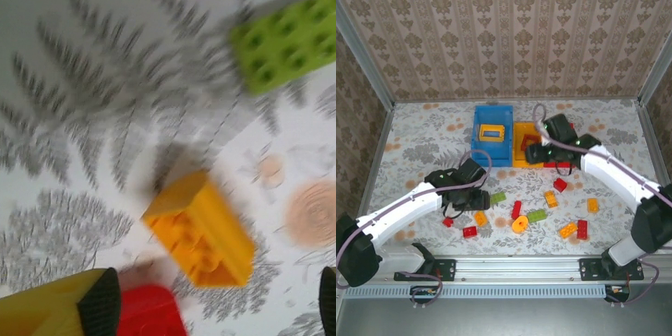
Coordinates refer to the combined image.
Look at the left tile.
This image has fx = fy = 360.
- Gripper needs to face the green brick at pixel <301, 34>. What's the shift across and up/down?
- Right 38 millimeters, then up 49 millimeters.
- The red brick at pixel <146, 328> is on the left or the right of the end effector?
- Left.
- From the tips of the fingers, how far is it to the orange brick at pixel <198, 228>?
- Approximately 55 millimeters.
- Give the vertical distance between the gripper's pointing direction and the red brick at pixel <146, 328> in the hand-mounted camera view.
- Down 79 millimeters.
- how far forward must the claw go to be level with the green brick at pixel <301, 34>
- Approximately 102 millimeters.
